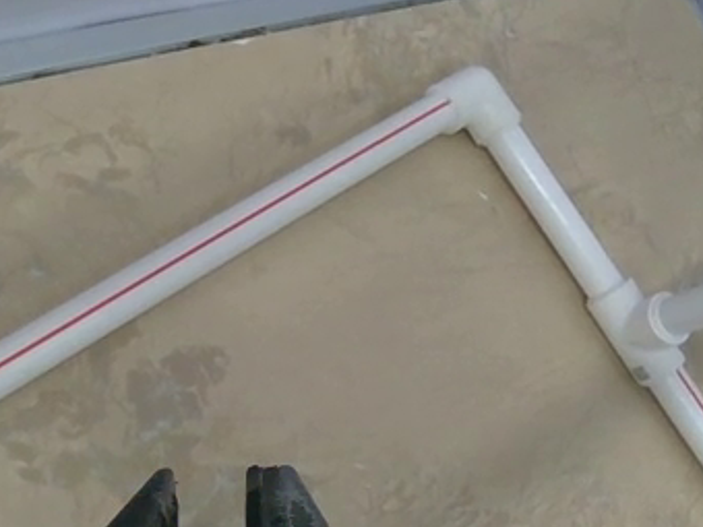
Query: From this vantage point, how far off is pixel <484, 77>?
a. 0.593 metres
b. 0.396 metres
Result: a. 0.593 metres
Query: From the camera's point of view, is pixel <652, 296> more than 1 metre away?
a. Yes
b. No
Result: b. No
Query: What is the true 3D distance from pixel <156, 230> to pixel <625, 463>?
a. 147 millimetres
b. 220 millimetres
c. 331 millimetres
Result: c. 331 millimetres
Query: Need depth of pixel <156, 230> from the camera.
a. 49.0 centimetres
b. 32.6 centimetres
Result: a. 49.0 centimetres
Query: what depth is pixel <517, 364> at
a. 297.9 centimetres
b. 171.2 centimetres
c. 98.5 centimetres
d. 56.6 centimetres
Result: d. 56.6 centimetres
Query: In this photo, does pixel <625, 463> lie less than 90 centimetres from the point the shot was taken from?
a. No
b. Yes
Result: b. Yes
